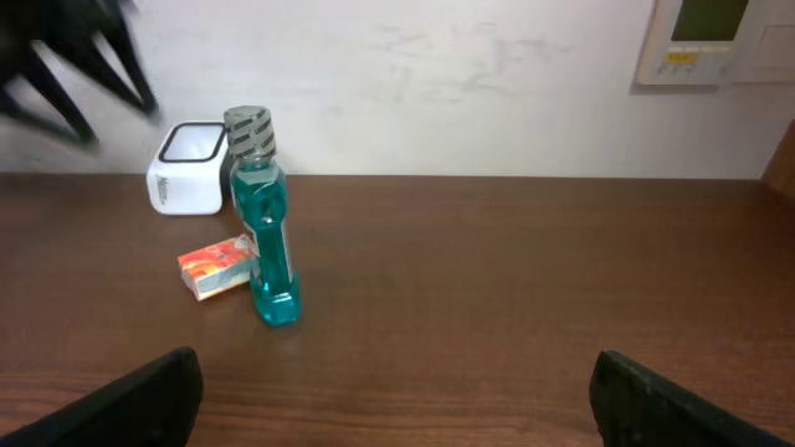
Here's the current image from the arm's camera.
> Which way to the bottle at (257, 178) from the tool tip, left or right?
Left.
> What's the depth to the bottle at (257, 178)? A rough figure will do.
28 cm.
